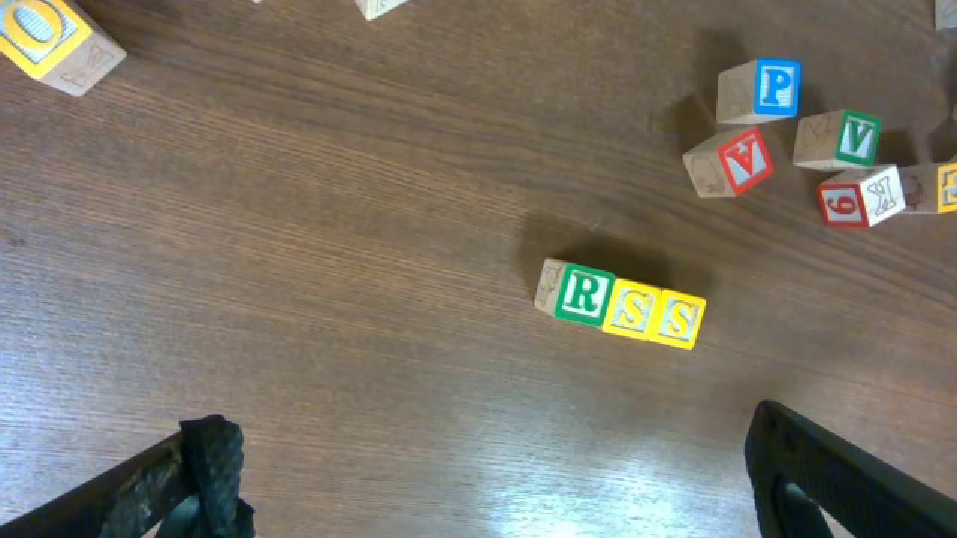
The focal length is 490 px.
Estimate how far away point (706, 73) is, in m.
0.298
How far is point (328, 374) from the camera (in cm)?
26.4
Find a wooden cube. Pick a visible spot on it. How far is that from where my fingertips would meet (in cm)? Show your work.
Where the fingertips would meet: at (473, 442), depth ~ 9.5 cm
Wooden cube: at (728, 165), depth ~ 27.3 cm
Ahead = object depth - fingertip depth = 27.3 - 9.5 = 17.8 cm
Right of the fingertips ~ 14.3 cm
Down from the fingertips ~ -9.3 cm
Total distance = sqrt(ahead**2 + right**2 + down**2) = sqrt(17.8**2 + 14.3**2 + (-9.3)**2) = 24.7 cm
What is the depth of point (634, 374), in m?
0.310
